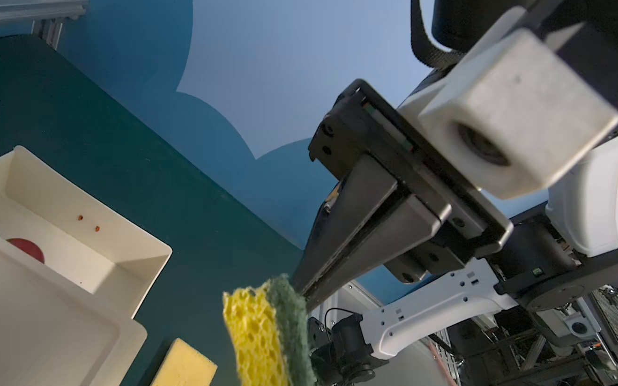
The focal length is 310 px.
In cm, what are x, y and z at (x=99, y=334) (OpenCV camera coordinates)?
(-12.0, 7.5, 16.1)

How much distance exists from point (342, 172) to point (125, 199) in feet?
1.407

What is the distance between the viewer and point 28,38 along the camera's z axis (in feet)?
1.747

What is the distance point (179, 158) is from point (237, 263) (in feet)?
0.778

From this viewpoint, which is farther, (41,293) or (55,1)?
(55,1)

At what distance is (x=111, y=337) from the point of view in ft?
0.539

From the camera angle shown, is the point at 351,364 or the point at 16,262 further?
the point at 351,364

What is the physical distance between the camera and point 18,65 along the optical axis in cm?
48.3

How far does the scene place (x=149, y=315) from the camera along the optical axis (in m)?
0.396

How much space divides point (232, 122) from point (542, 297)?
56.1 centimetres

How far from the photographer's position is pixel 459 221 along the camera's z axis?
0.525 feet

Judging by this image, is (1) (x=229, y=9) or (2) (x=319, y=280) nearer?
(2) (x=319, y=280)

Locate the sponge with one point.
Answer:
(277, 382)

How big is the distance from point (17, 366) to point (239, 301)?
0.131m

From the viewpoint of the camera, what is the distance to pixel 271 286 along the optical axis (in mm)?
93

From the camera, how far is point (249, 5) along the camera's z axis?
0.559m

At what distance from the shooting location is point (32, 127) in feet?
1.425

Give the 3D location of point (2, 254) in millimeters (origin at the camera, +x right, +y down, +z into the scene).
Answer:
(-165, 30, 149)
